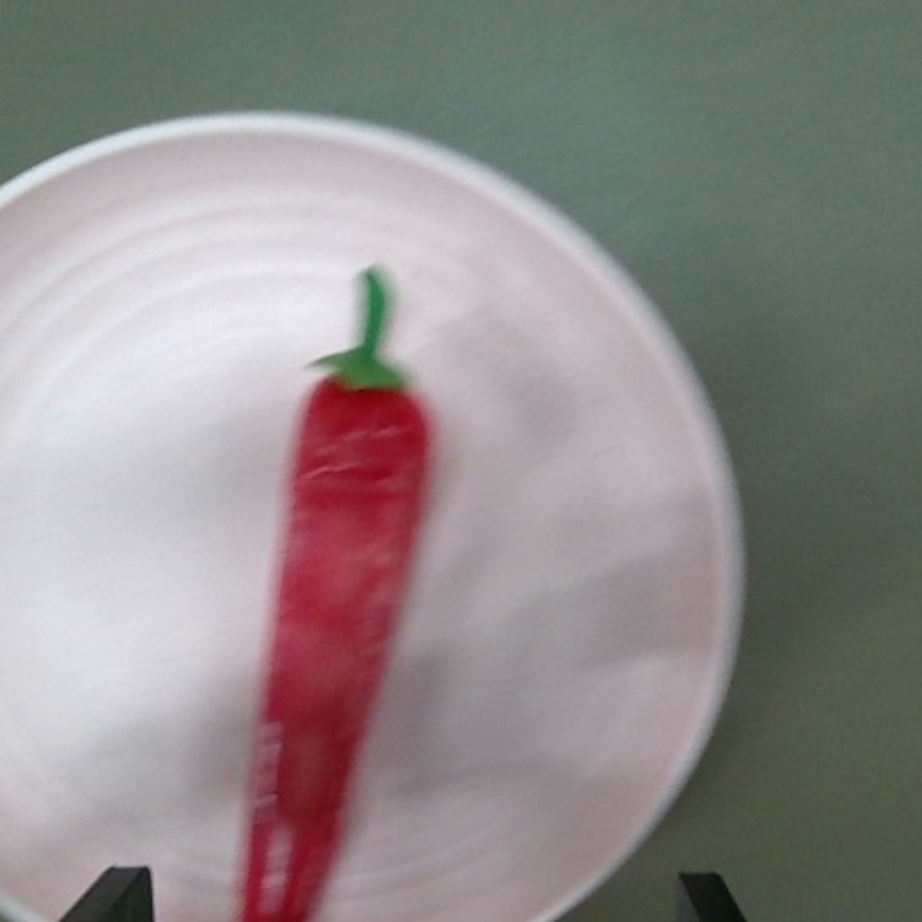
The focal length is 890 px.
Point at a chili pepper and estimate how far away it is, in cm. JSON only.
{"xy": [338, 615], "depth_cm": 19.9}
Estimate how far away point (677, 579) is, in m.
0.20
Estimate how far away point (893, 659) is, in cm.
22.5
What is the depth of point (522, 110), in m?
0.19
